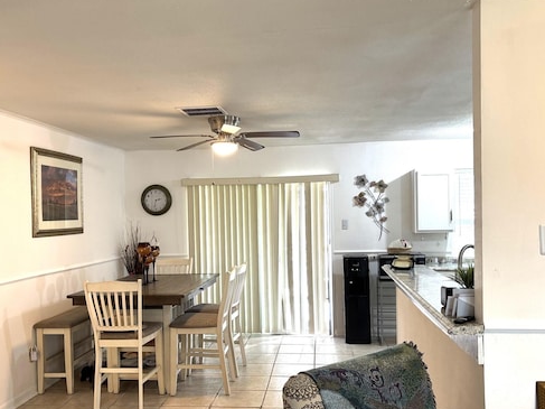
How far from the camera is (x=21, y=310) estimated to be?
4011 millimetres

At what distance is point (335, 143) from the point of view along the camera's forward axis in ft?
19.8

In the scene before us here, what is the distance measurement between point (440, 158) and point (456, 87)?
8.44 ft

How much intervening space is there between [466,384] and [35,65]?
273 cm

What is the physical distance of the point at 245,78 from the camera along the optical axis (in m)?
3.08

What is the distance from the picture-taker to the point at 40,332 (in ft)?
13.4

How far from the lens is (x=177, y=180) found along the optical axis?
623 cm

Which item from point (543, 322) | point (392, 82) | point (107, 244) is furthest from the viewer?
point (107, 244)

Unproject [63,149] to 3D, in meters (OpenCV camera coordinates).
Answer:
(-1.95, -0.51, 4.74)

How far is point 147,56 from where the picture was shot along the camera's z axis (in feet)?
8.57

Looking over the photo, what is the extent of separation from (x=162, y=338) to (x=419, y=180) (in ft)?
10.6

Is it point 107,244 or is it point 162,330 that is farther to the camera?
point 107,244

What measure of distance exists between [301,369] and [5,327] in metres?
2.51

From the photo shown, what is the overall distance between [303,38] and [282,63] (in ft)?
1.28

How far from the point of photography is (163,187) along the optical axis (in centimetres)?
621

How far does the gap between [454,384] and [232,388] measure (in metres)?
2.06

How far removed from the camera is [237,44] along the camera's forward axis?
248 centimetres

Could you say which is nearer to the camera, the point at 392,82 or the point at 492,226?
the point at 492,226

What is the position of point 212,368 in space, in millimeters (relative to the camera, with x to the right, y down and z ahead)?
(-484, 1308, 4022)

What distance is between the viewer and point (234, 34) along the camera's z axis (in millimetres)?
2338

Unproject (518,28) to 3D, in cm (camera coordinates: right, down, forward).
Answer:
(97, -69, 207)

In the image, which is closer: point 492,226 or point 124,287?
point 492,226

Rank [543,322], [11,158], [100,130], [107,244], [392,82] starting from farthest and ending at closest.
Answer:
1. [107,244]
2. [100,130]
3. [11,158]
4. [392,82]
5. [543,322]
